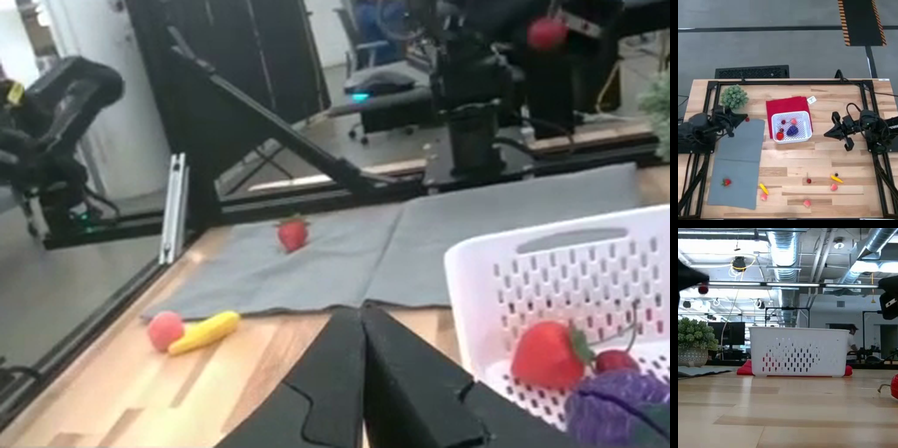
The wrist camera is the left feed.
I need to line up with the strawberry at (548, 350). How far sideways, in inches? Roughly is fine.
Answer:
Just about 5 in right.
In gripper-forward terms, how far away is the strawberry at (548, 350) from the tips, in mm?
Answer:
Approximately 177 mm.
